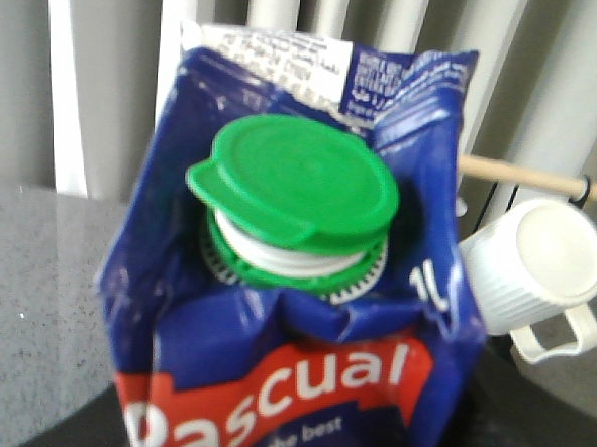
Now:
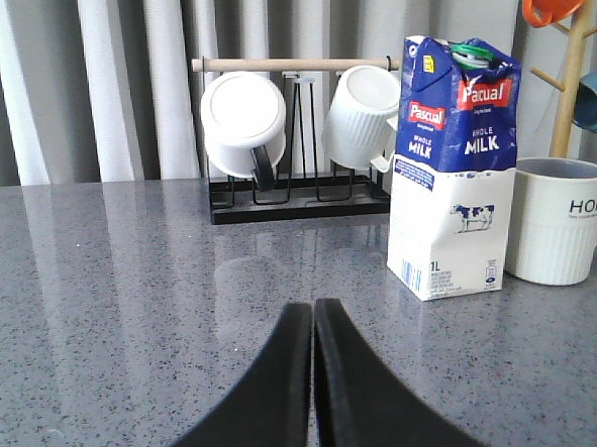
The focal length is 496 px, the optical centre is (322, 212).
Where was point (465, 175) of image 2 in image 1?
out of view
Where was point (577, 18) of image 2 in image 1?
out of view
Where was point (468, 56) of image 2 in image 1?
out of view
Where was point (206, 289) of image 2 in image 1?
out of view
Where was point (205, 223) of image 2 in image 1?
hidden
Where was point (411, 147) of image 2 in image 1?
out of view
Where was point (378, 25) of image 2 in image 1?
[569, 95]
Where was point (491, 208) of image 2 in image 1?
out of view
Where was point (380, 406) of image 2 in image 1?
on the gripper
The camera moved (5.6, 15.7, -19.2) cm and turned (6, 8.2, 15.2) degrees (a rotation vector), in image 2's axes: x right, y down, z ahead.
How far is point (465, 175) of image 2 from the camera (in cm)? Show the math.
In image 1: out of view, so can't triangulate
Estimated depth: about 35.8 cm
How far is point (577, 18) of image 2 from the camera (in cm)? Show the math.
In image 1: out of view, so can't triangulate
Estimated depth: about 60.1 cm
